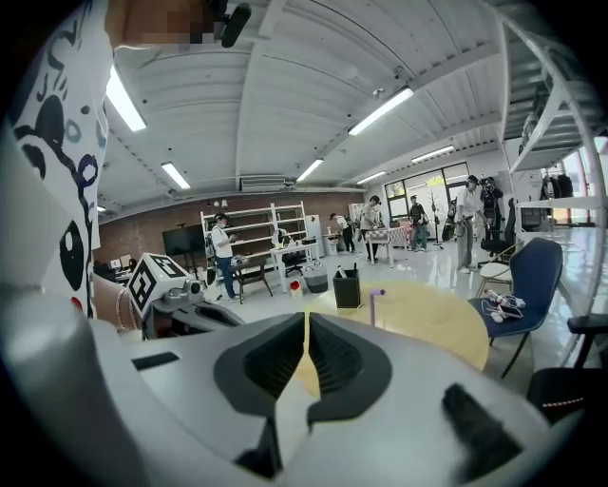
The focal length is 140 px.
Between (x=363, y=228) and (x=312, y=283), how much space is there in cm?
181.7

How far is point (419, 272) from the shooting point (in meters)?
2.239

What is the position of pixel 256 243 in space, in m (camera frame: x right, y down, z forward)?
(-1.563, -0.008, 4.394)

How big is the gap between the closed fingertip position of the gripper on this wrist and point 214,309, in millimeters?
170

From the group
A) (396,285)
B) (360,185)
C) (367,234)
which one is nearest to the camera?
(396,285)

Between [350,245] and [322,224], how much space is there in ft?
4.256

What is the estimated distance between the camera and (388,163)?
382.8cm

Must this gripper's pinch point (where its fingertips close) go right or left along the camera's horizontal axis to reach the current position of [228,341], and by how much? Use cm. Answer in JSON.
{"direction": "left", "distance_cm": 3.1}

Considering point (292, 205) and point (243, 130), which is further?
point (292, 205)

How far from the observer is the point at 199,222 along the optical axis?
3740 mm

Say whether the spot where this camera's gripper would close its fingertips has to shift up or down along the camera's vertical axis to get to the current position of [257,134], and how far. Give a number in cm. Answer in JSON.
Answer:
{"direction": "up", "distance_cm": 207.6}

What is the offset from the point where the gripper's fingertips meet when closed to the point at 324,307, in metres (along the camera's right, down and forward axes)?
(0.078, 0.203, 0.435)

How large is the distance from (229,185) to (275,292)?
3570 mm

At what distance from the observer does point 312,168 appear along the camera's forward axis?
132.02 inches

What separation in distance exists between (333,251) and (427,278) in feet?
11.260

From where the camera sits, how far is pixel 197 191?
12.010 feet

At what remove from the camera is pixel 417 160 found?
304.6 cm

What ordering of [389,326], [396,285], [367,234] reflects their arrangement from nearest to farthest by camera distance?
[389,326], [396,285], [367,234]

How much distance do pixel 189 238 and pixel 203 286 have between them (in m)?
1.449

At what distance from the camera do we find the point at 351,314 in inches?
18.05

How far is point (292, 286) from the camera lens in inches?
89.16

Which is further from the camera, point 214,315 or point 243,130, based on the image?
point 243,130

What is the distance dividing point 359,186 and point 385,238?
11.594 ft

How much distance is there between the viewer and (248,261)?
2.505 meters

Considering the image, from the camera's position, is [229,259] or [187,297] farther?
[229,259]

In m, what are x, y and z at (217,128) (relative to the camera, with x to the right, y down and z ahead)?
(-1.479, -1.892, 1.773)

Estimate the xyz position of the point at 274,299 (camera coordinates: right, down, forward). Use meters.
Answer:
(-0.552, 0.951, 2.324)
